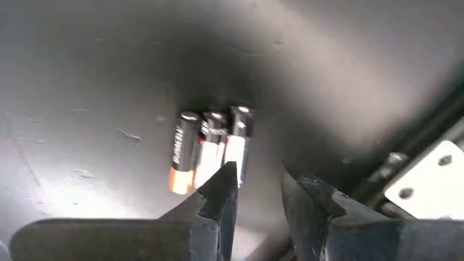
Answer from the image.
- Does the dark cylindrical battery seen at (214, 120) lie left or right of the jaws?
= left
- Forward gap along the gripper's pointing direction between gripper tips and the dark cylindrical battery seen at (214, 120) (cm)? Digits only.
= 2.4
